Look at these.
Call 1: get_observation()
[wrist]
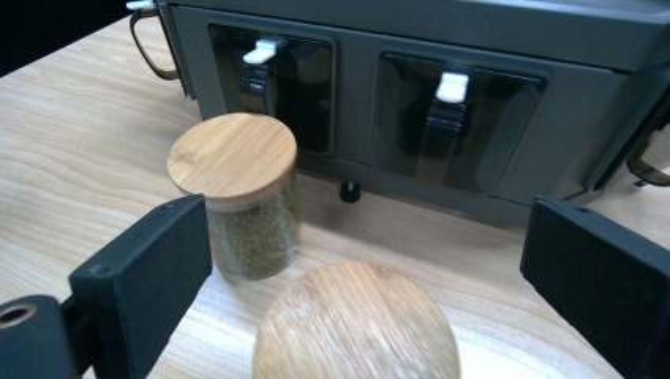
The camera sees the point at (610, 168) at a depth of 19.7 cm.
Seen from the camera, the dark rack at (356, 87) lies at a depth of 20.2 cm.
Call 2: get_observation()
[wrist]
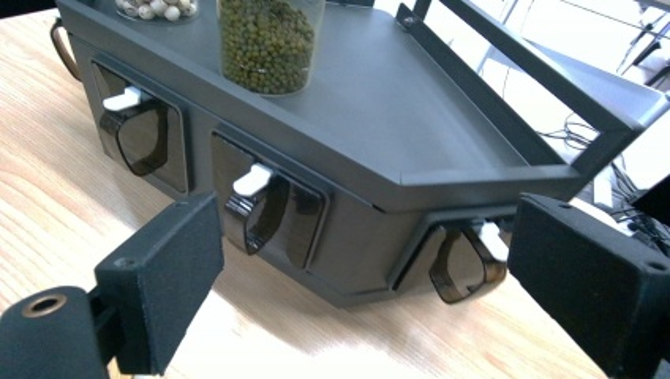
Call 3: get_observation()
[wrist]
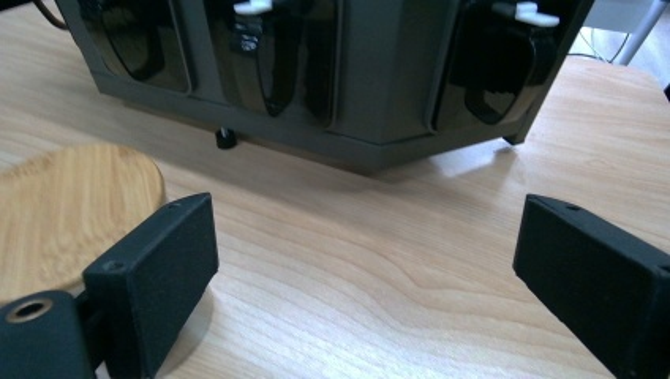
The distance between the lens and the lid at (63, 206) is 11.5 cm.
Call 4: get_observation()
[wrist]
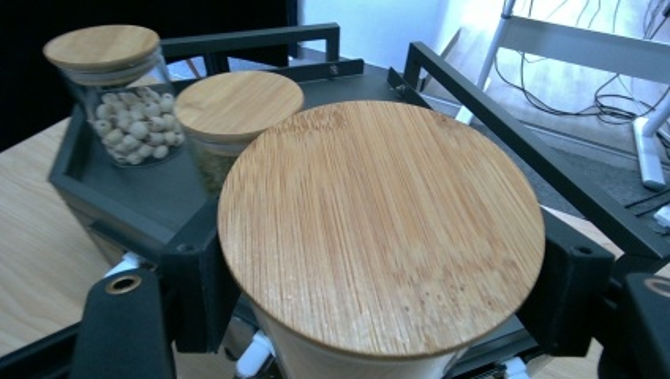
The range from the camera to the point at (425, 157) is 6.8 cm.
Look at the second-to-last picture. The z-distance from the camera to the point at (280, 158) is 26.8 cm.
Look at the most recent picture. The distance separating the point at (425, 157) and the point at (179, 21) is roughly 152.1 cm.
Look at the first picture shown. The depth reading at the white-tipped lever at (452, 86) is 16.6 cm.
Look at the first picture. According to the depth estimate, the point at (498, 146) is 18.9 cm from the camera.
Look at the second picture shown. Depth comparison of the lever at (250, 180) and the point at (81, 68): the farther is the point at (81, 68).
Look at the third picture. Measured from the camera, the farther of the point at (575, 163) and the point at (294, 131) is the point at (575, 163).
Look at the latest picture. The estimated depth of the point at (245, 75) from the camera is 20.2 cm.
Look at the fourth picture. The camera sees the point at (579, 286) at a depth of 6.6 cm.
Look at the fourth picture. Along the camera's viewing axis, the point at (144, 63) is 22.6 cm out.
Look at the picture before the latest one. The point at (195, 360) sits 16.3 cm from the camera.
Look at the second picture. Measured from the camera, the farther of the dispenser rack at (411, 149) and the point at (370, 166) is the dispenser rack at (411, 149).
